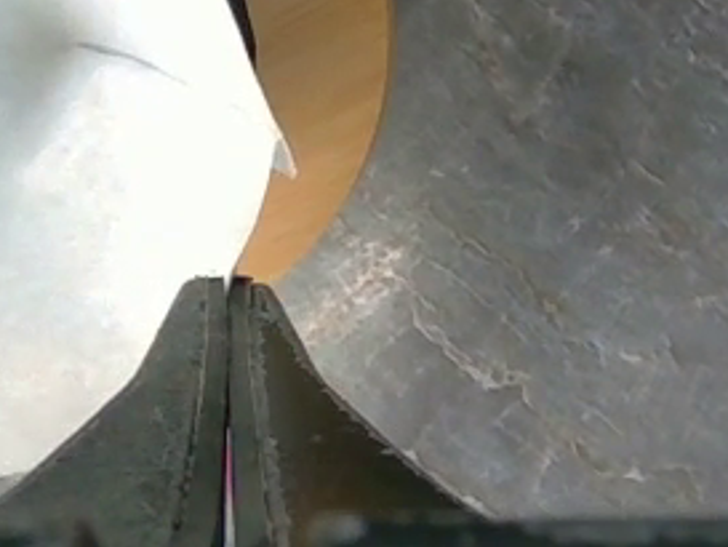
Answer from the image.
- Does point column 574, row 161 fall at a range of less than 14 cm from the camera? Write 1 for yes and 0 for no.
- 0
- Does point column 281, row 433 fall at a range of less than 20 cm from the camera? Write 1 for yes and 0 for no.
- 1
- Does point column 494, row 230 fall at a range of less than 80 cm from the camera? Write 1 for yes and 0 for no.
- 1
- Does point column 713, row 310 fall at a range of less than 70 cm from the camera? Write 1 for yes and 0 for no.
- 1
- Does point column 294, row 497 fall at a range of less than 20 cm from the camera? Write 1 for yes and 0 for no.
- 1
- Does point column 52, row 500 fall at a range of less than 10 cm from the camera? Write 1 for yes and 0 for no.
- 1
